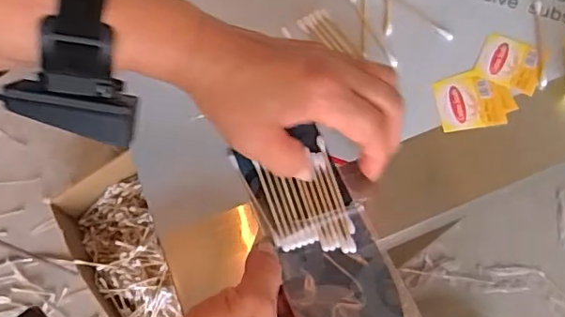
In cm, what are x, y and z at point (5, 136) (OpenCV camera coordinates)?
(-46.3, -3.6, 89.9)

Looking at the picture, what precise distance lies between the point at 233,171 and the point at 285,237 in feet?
0.193

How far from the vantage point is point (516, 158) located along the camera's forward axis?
0.350 metres

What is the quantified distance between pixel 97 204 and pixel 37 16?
601 millimetres

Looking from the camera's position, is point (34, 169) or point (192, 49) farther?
point (34, 169)

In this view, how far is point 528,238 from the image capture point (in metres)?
0.773

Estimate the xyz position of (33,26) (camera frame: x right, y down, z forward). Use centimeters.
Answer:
(-12.2, -6.5, 26.5)

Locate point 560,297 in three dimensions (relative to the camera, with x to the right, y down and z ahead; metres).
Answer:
(0.400, 0.200, 0.735)

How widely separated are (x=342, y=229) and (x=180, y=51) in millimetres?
144

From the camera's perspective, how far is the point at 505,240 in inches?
30.51

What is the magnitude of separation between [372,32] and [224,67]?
15.3cm

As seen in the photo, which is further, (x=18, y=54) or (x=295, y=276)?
(x=295, y=276)

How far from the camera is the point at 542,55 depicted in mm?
370

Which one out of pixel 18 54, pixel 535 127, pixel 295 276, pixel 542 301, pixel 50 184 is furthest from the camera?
pixel 50 184

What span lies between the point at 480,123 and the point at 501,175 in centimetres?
3.9

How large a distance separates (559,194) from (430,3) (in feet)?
1.761

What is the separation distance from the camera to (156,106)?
13.55 inches

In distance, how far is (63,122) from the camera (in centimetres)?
31.7

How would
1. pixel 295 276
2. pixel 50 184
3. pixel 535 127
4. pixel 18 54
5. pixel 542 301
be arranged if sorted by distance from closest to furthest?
pixel 18 54 < pixel 295 276 < pixel 535 127 < pixel 542 301 < pixel 50 184

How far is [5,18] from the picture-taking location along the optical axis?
0.258m

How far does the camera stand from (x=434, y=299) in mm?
750

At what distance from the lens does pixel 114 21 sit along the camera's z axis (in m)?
0.272
